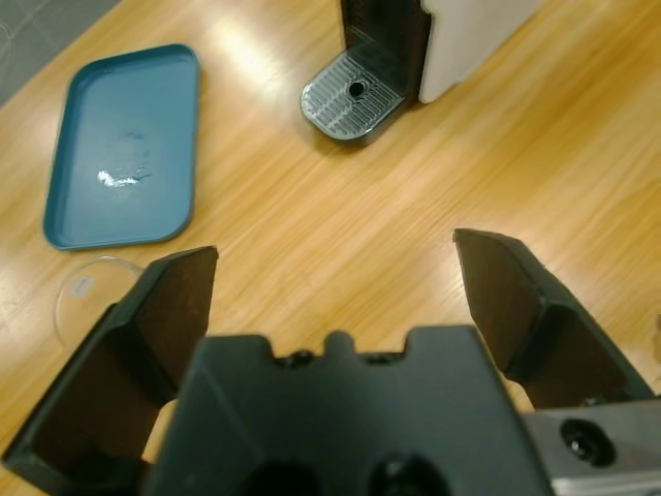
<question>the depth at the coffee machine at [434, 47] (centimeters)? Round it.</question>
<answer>roughly 24 centimeters</answer>
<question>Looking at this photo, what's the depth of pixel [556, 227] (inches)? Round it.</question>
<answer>roughly 11 inches</answer>
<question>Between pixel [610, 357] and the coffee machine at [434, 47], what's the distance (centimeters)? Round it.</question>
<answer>roughly 26 centimeters</answer>
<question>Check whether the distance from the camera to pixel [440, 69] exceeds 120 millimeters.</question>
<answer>yes</answer>
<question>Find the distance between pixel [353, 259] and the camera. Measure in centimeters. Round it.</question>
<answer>roughly 29 centimeters</answer>
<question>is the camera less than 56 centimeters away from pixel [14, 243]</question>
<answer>yes</answer>
